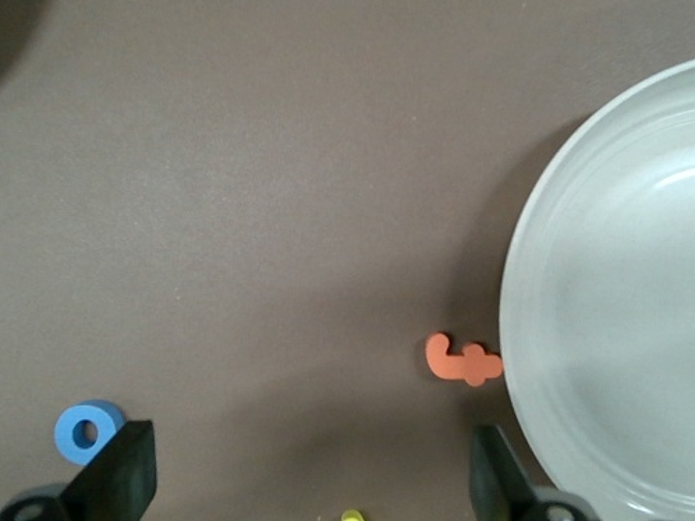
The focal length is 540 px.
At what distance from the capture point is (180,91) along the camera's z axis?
0.222m

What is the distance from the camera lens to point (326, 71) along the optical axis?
22.1cm

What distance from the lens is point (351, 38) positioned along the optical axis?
0.722 ft

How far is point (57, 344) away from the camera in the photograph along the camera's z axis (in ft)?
0.741

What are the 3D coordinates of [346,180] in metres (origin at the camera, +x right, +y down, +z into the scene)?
(-0.001, -0.033, 0.222)

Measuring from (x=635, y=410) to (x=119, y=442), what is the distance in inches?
7.62

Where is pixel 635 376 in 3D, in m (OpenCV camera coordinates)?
(0.117, 0.047, 0.218)

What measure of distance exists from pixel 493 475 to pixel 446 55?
0.165 meters

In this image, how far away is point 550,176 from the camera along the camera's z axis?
7.64 inches

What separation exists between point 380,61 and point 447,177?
2.18 inches

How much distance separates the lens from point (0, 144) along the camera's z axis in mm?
223

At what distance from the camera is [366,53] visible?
0.722 feet

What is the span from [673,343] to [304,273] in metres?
0.153

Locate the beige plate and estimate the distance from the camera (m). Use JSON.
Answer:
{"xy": [655, 294], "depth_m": 0.217}

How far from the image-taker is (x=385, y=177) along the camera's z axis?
0.221 meters
